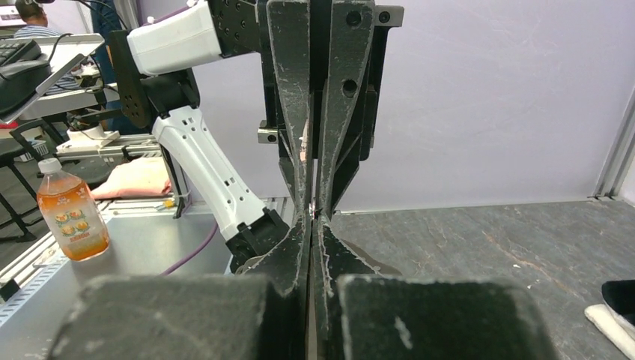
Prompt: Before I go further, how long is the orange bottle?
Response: 7.9 inches

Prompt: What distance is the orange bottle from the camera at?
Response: 23.0 inches

